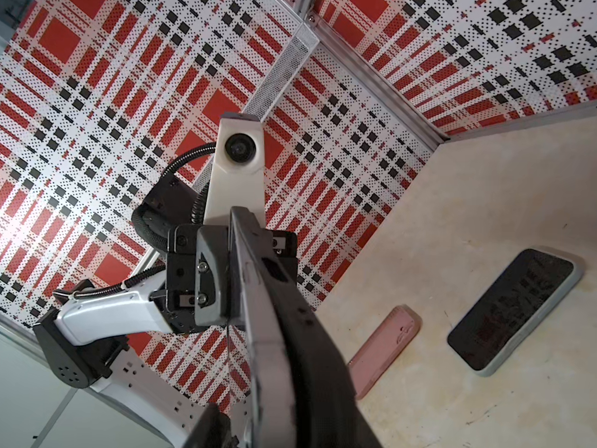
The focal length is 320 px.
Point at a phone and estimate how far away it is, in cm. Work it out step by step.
Location: (542, 275)
Edges: (492, 283), (537, 324)
Span in the image = √((537 - 492)² + (324 - 283)²) = 61 px
True span ≈ 6.7 cm
Depth = focal length · true span / span in the image = 320 · 6.7 / 61 = 35.1 cm
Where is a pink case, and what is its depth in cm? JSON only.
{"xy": [400, 326], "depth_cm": 50.8}
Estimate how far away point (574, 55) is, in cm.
45.4
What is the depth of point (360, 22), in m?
0.677
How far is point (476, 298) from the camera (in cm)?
42.2
